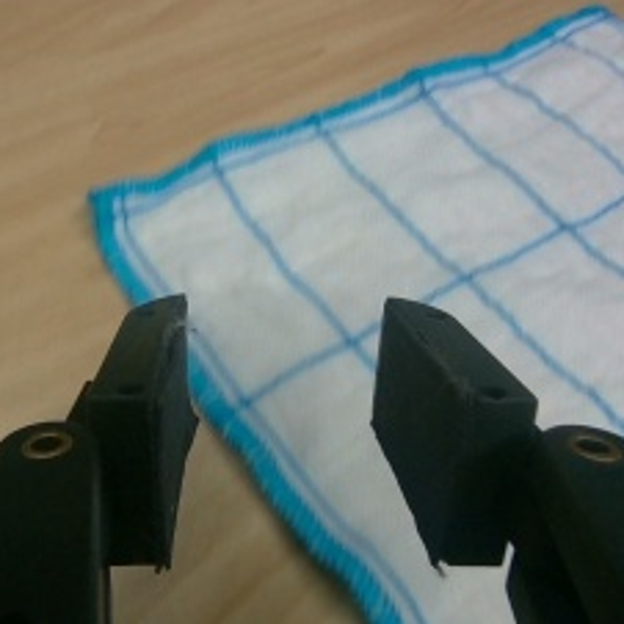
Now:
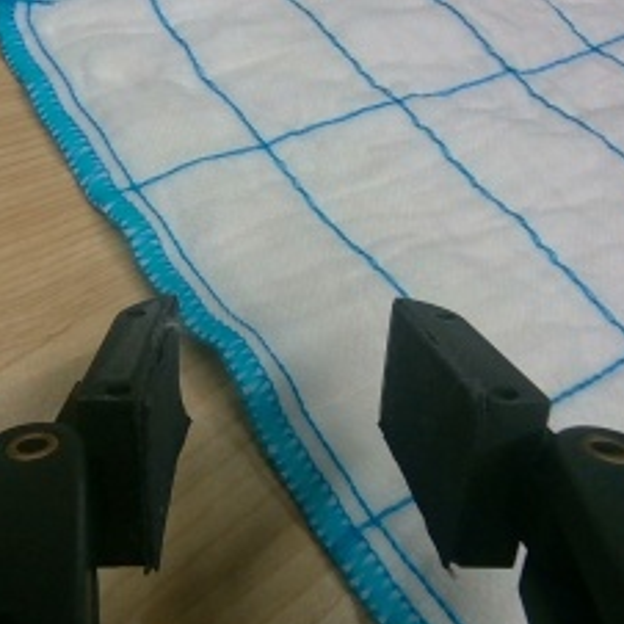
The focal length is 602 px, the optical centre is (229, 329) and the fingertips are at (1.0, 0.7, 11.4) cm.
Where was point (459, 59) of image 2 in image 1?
[517, 220]
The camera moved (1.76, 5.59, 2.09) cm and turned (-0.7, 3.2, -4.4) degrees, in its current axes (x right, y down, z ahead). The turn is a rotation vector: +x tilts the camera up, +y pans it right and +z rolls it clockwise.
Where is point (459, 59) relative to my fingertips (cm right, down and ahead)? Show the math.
Match in image 1: (517, 220)
Lens distortion: small
With the camera's turn undone = (517, 220) rotated by (0.7, -3.2, 4.4) degrees = (485, 236)
Parallax in y = 236 - 59 = 177 px
Pixels from centre = 236 - 329 = -93 px
Depth = (focal length · move down - pixels from centre · move ahead) / parallax = (602 · 5.59 - (-93) · 2.09) / 177 = (3365.18 - (-194.37)) / 177 = 3559.55 / 177 = 20.1 cm
Right of the camera = (x - centre x) · depth / focal length = (459 - 229) · 20.1 / 602 = 7.7 cm
Down from the camera = (y - centre y) · depth / focal length = (59 - 329) · 20.1 / 602 = -9.0 cm
From the fingertips = (right, down, depth) - fingertips = (7.7, -9.0, 20.1) - (1.0, 0.7, 11.4) = (6.7, -9.7, 8.7) cm
Would closing now pinch that exact spot? no
